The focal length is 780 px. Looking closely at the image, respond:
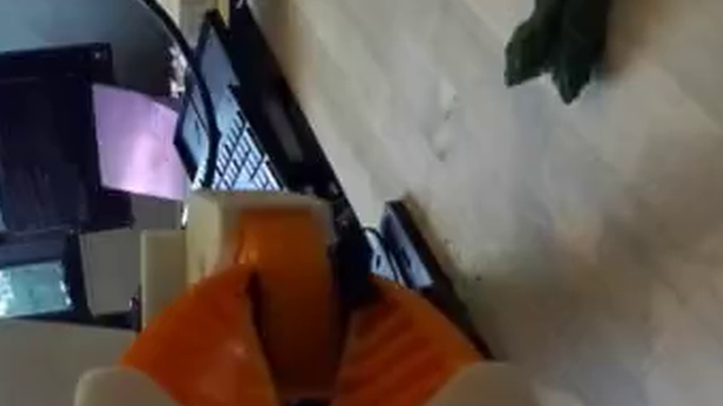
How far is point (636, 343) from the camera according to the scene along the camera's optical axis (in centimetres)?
33.1

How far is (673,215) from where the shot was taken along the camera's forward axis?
0.308 meters

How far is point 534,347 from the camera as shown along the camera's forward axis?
0.402 metres

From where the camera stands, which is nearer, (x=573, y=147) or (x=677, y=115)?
(x=677, y=115)

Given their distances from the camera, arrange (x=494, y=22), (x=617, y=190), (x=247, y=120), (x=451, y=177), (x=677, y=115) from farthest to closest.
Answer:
(x=247, y=120) → (x=451, y=177) → (x=494, y=22) → (x=617, y=190) → (x=677, y=115)

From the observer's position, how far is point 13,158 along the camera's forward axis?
7.067 ft

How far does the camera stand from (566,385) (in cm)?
37.9

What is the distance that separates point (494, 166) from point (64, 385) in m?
0.249

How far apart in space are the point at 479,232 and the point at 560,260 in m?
0.078

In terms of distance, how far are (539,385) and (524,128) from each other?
130 mm

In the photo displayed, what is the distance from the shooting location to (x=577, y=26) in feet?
1.083

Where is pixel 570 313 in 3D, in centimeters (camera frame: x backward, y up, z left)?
(-37.3, -5.3, -9.8)

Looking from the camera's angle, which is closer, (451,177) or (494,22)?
(494,22)

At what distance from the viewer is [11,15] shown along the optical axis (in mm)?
2916

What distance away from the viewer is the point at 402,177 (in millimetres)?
547

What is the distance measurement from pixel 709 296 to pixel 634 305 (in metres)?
0.041

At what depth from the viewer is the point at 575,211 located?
0.365 metres

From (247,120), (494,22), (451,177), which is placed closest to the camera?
(494,22)

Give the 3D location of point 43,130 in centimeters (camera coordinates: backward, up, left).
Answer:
(-214.7, 20.5, 89.7)

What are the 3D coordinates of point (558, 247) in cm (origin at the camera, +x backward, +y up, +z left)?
(-37.9, -2.2, -9.3)

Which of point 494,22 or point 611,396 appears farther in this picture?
point 494,22

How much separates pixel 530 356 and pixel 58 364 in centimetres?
23.5

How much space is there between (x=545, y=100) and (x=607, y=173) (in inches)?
2.19
